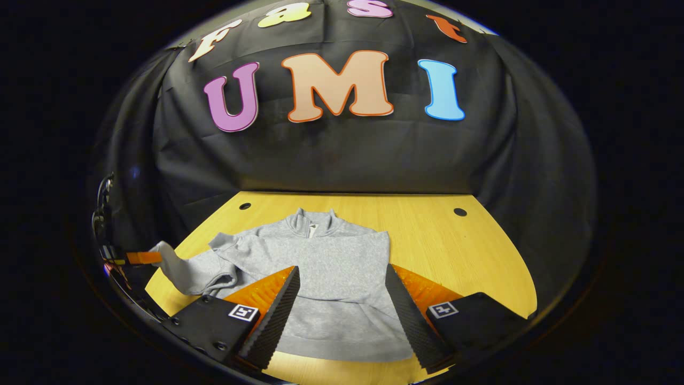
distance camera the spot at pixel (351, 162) 639 millimetres
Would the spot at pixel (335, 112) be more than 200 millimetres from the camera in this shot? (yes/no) Yes
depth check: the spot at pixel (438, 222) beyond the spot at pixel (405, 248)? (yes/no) Yes
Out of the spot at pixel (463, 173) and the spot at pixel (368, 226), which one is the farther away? The spot at pixel (463, 173)
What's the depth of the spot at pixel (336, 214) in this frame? 574 millimetres
